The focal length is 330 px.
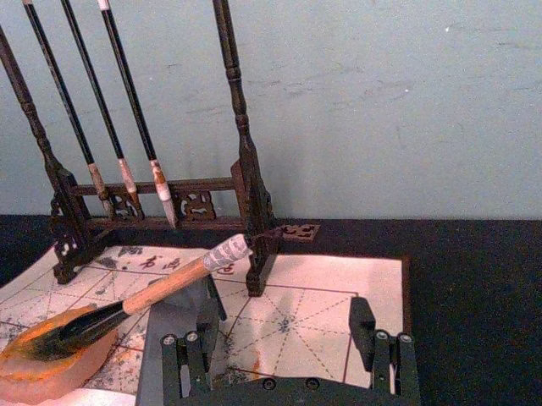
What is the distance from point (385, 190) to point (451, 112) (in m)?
0.112

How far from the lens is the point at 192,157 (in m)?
0.479

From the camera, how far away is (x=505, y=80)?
1.049ft

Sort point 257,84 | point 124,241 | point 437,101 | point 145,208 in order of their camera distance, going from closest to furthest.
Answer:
1. point 437,101
2. point 257,84
3. point 124,241
4. point 145,208

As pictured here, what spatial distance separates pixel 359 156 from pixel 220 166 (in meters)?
0.191

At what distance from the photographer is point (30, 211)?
0.660 m

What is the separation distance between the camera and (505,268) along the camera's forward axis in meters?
0.305

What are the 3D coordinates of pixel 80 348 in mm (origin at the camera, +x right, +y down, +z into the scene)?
(-155, 119, 272)

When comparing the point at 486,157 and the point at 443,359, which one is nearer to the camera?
the point at 443,359

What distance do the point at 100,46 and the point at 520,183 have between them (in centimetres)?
53.7

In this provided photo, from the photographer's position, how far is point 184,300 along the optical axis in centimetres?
24.3

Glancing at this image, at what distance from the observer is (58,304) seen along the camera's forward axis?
0.375 metres

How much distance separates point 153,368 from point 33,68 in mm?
508

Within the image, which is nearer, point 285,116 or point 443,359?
point 443,359

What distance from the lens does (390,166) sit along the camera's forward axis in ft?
1.289

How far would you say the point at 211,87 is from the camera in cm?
42.0

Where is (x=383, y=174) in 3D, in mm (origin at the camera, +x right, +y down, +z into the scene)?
(137, -34, 400)

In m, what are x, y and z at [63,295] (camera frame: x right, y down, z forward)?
(-0.240, 0.108, 0.387)

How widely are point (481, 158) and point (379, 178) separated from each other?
0.108 m

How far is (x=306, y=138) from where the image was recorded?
411 mm

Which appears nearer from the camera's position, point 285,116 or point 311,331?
point 311,331

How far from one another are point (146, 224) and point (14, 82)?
0.661ft

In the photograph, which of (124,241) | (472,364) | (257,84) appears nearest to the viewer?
(472,364)
